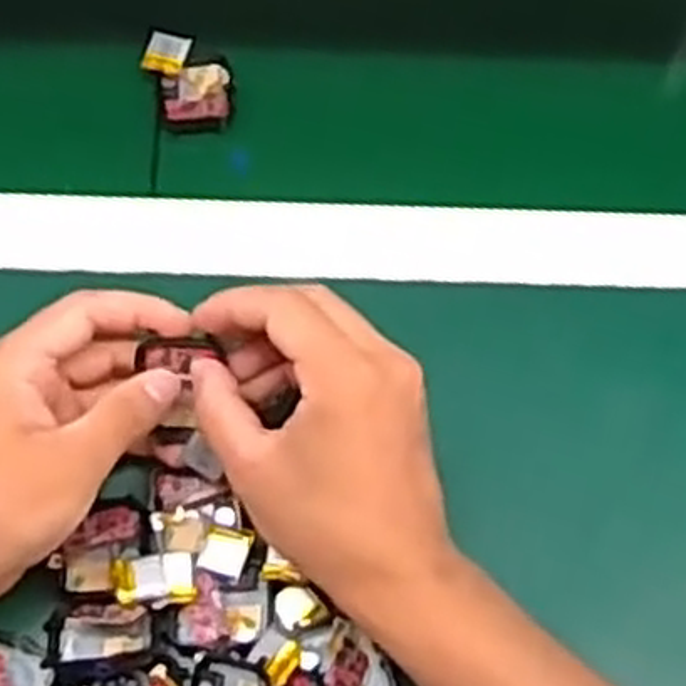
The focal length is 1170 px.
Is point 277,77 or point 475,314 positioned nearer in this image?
point 475,314

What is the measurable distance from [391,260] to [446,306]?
0.126ft

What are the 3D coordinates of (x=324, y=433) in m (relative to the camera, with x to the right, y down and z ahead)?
(-0.006, 0.032, 0.408)

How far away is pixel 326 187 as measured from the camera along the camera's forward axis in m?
0.60

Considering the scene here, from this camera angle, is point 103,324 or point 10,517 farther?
point 103,324

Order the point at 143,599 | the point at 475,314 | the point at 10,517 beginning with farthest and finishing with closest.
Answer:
the point at 475,314, the point at 143,599, the point at 10,517

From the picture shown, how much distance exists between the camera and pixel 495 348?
522mm

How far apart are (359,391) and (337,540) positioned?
54mm

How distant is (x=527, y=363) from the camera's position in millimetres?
515

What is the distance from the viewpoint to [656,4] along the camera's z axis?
3.383 ft

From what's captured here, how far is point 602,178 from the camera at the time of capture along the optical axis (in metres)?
0.62

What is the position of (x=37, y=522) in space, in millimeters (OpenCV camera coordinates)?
(-110, 65, 418)

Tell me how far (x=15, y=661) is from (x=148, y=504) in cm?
8.3

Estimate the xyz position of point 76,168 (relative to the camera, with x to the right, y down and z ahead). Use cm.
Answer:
(-18.1, -11.7, 80.7)

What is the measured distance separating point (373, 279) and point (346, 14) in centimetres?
70.5

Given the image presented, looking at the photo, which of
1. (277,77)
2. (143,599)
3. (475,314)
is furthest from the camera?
(277,77)

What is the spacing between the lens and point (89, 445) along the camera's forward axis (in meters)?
0.43

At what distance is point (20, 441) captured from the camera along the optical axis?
0.43 metres

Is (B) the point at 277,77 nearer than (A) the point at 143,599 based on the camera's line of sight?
No

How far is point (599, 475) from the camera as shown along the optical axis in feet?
1.60

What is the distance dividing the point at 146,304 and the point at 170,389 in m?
0.04

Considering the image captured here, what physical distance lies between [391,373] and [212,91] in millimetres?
235

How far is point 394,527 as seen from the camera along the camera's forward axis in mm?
408
